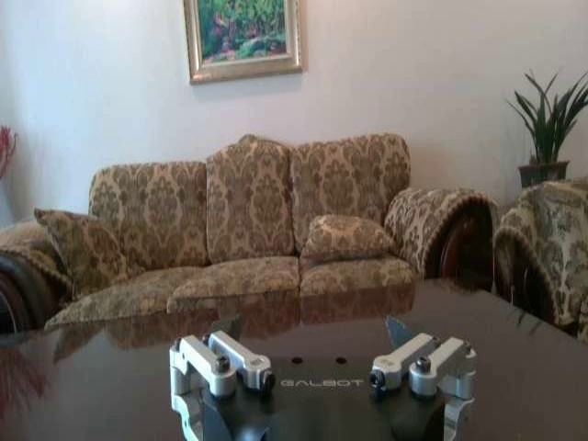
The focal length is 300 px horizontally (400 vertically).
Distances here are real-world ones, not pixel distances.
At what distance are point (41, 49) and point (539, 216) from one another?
117.01 inches

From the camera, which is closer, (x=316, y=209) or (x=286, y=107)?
(x=316, y=209)

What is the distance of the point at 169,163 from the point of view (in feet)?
6.211

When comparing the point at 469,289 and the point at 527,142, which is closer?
the point at 469,289

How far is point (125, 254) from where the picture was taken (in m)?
1.714

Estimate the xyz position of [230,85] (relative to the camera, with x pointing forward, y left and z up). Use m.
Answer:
(2.110, 0.467, 0.747)

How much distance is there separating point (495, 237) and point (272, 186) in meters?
1.172

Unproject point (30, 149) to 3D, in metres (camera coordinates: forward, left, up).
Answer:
(2.133, 1.907, 0.418)

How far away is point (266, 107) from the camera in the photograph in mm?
2108

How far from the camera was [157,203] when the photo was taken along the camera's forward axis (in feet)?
6.025

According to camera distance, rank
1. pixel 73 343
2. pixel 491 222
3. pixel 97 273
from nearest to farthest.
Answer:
pixel 73 343
pixel 491 222
pixel 97 273

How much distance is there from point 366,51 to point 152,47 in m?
1.492

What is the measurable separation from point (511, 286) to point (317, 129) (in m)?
1.360

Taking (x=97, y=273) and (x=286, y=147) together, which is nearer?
(x=97, y=273)

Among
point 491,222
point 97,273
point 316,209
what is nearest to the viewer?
point 491,222

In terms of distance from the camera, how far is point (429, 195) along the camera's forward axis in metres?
1.392

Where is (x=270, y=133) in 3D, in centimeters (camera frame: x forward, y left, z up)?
(211.3, 18.1, 49.3)

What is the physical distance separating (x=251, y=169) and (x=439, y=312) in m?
1.375

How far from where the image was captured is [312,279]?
1.275m

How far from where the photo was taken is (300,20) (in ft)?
6.775

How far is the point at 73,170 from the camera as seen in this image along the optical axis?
2.142 metres

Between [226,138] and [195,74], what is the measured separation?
1.275 ft

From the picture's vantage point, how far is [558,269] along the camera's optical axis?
96.1cm
